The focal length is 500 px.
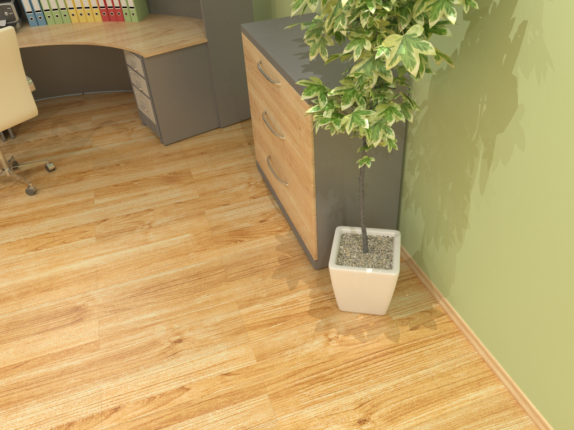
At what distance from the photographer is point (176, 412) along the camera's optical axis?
1.99 meters

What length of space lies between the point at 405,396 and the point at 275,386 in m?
0.53

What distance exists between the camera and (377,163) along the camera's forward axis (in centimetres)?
232

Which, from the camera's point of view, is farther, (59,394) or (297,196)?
(297,196)

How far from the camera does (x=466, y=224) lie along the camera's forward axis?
2006 mm

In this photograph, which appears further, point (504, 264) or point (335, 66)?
point (335, 66)

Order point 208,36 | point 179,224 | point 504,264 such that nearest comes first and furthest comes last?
point 504,264 → point 179,224 → point 208,36

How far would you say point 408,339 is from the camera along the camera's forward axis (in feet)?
7.24

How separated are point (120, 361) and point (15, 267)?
102 centimetres

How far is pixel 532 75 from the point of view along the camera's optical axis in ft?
4.86

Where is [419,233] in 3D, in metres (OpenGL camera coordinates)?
(0.64, -0.09, -2.42)

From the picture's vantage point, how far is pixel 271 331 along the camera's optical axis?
2287mm

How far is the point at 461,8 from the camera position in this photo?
1.71 m

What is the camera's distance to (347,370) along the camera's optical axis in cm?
210

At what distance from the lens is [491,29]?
160 centimetres

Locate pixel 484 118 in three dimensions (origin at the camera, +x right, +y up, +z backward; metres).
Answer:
(0.69, 0.34, -1.74)

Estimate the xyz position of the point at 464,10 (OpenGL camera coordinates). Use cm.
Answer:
(51, 59, -144)

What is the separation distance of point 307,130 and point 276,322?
90 cm

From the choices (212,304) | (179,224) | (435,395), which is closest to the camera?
(435,395)

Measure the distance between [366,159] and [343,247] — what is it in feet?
1.96

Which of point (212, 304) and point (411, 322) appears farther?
point (212, 304)

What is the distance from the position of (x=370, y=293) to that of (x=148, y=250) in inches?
51.6

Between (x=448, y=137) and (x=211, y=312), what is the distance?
4.41 feet
